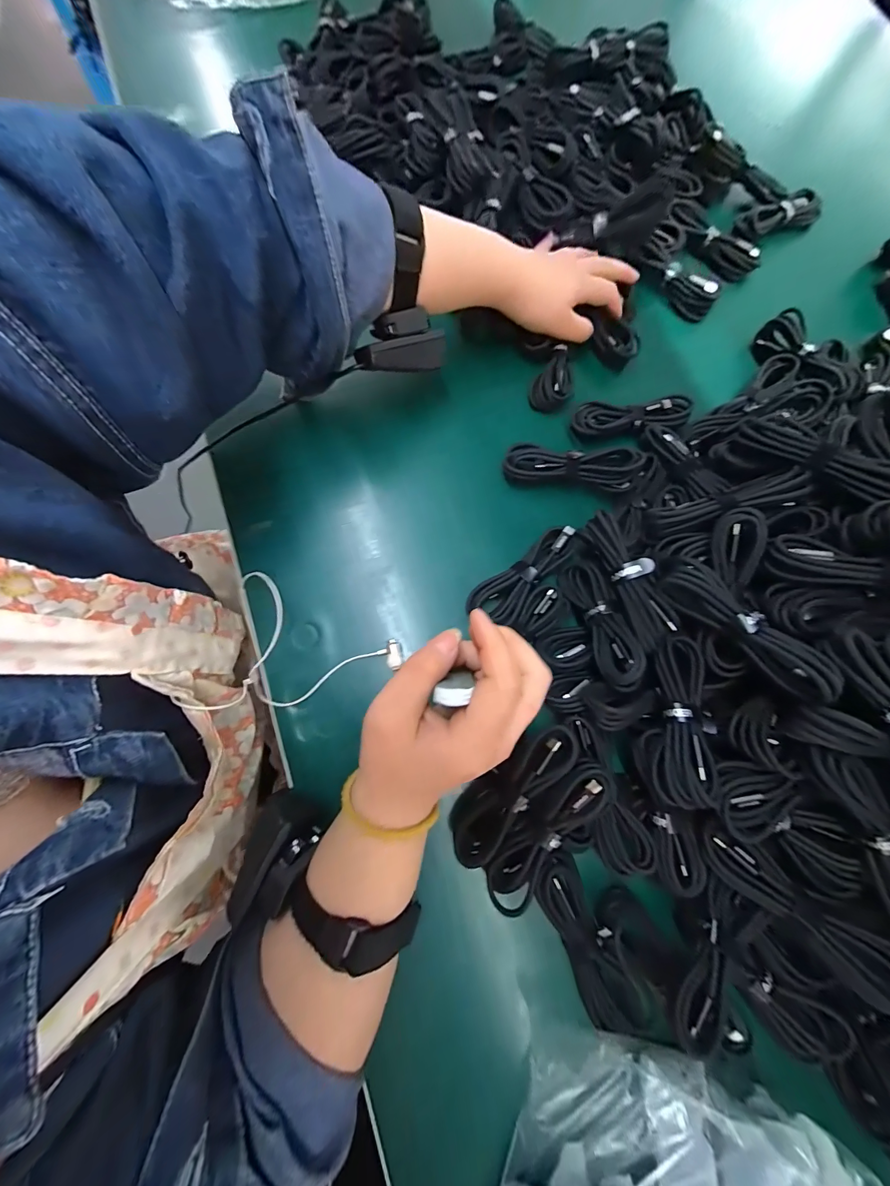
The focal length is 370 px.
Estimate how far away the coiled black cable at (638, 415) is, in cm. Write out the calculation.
Endpoints: (569, 422), (691, 413)
Physical size: about 11.4 cm
Apparent size = sqrt((691 - 569)^2 + (422 - 413)^2) = 122 px
Distance from the camera = focal length * physical size / apparent size = 370 * 11.4 / 122 = 34.6 cm
